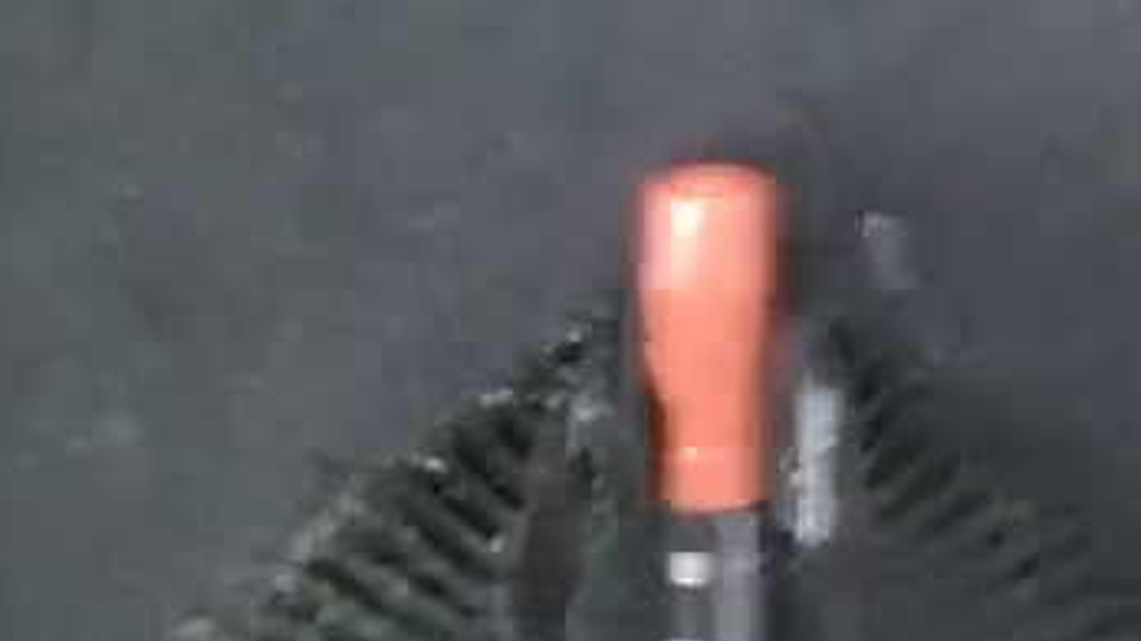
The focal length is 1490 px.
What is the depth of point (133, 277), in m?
0.13
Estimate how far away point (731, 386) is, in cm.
11.8
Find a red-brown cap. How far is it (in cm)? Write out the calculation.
Position in the image: (715, 215)
Edges: (696, 512), (713, 167)
Span in the image = sqrt((713 - 696)^2 + (512 - 167)^2) = 345 px
Real span ≈ 2.8 cm
Depth = focal length * real span / span in the image = 1490 * 2.8 / 345 = 12.1 cm
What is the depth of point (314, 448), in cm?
12.9
